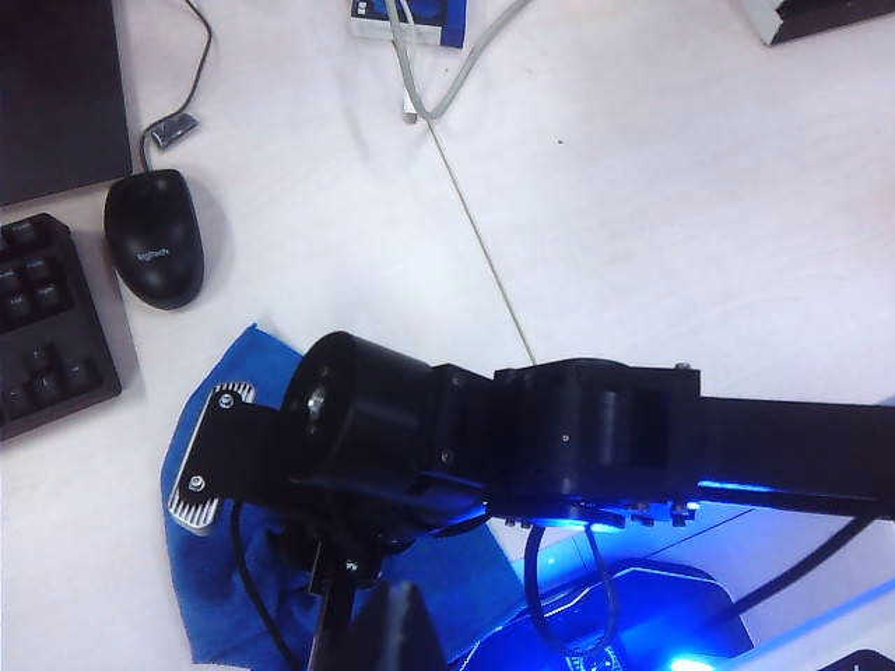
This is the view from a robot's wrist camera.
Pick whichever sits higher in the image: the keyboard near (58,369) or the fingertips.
the keyboard near (58,369)
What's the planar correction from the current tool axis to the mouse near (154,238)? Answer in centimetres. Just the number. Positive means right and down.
(-20.7, 7.6)
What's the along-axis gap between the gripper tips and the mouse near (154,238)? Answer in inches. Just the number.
14.1
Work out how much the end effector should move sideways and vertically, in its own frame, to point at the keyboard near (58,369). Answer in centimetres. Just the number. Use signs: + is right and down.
(-25.8, 14.3)
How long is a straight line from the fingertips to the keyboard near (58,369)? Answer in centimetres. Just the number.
41.5
